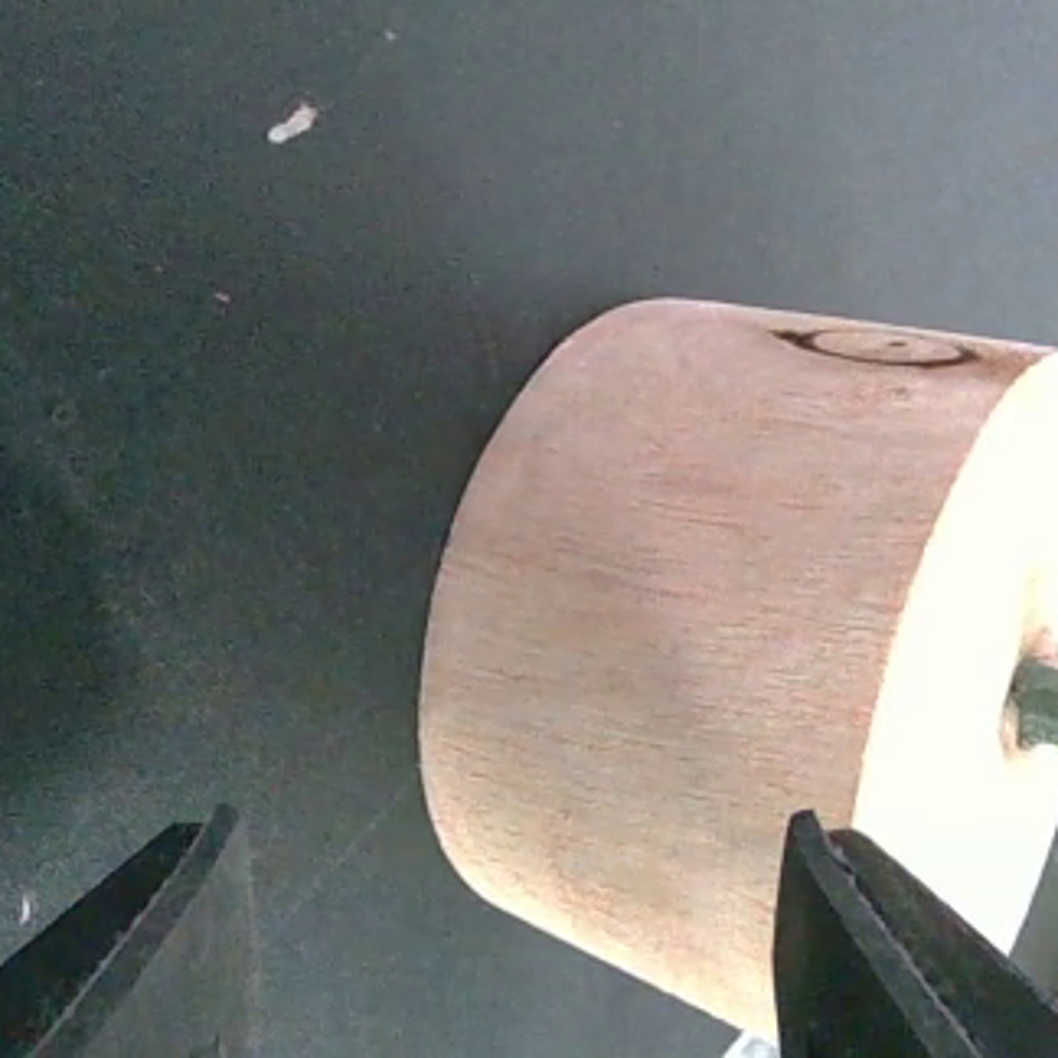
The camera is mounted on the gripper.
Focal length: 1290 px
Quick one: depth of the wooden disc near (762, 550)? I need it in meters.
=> 0.117 m
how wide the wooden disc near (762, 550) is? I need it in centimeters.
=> 6.0 cm
